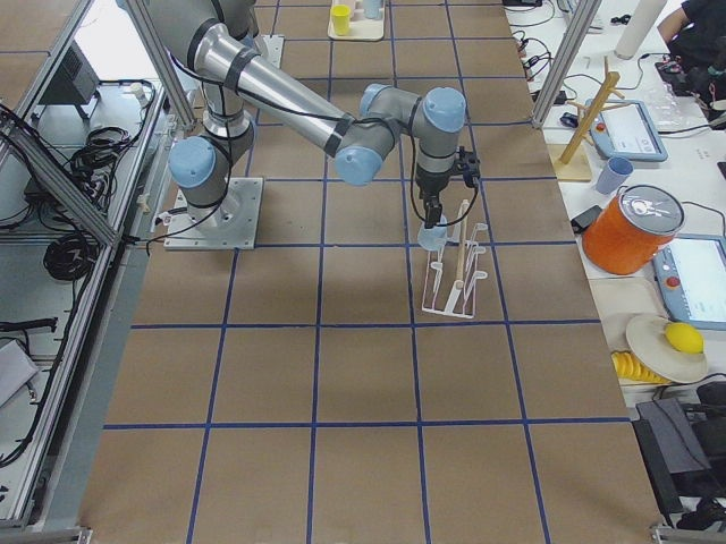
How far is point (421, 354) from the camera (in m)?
1.02
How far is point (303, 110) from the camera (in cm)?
70.7
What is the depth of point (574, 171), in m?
1.39
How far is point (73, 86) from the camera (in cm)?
220.3
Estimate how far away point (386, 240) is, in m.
1.19
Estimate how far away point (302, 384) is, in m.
0.99
